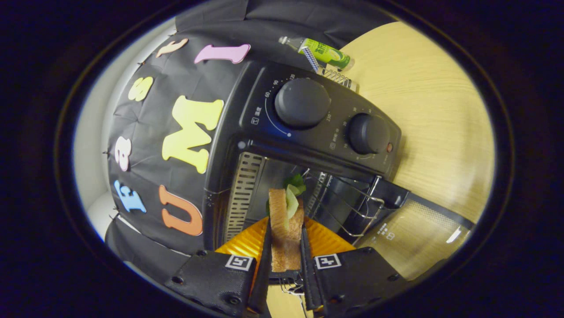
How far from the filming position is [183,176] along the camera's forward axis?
459mm

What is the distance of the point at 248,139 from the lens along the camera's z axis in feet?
0.302

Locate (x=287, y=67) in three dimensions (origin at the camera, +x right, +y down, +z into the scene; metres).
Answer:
(0.001, -0.079, 0.082)

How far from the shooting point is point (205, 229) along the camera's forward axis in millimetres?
107

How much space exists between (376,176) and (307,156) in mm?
82

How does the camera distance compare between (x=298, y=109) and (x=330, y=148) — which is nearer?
(x=298, y=109)

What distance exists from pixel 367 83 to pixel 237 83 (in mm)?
247

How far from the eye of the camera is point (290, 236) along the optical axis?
0.105m

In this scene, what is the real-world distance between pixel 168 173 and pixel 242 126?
59.8 cm

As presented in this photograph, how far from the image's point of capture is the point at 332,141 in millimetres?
99

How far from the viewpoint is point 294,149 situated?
0.098 metres

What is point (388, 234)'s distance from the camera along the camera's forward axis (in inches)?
3.75

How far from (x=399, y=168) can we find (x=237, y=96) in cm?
17.1

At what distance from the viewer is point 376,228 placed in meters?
0.114

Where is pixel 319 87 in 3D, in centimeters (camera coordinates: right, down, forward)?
(2.2, -5.6, 7.9)

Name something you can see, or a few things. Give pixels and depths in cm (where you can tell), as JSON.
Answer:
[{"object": "sandwich", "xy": [285, 229], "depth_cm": 10.8}, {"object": "glass door", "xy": [414, 238]}, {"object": "wire rack", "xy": [352, 207]}, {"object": "green bottle", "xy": [321, 51]}, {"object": "toaster oven", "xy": [308, 132], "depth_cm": 9.4}]
